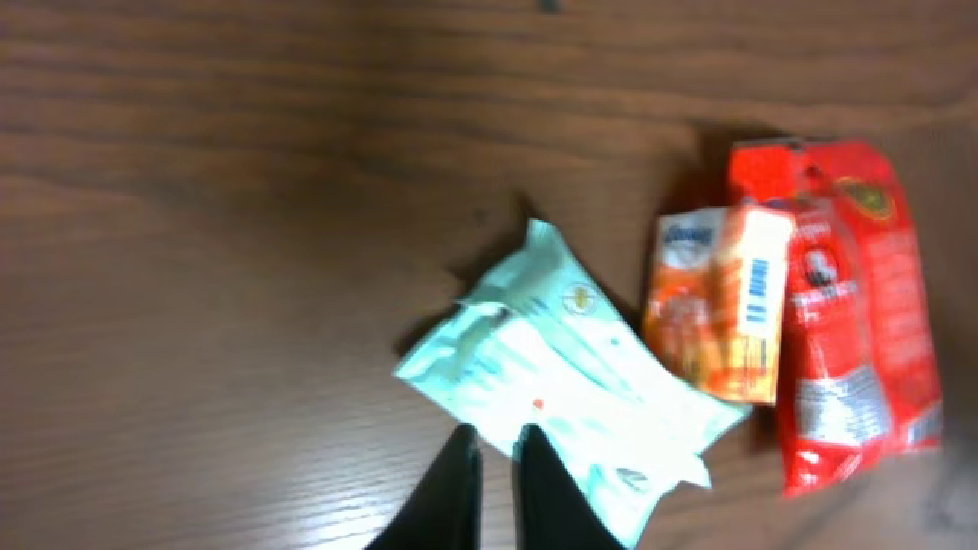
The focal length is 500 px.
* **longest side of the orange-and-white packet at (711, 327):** 0.072 metres
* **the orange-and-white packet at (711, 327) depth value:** 0.192 metres
